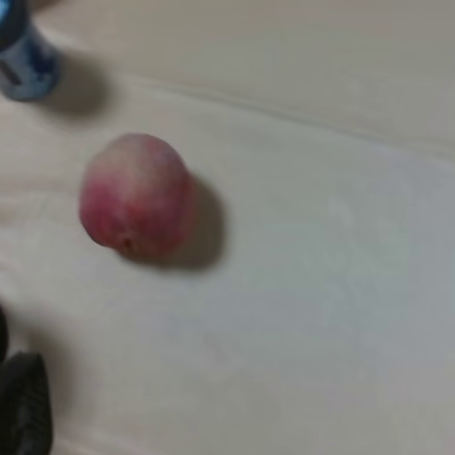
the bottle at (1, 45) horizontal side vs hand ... left
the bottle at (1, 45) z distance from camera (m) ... 0.343
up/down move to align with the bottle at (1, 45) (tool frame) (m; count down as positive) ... -0.046
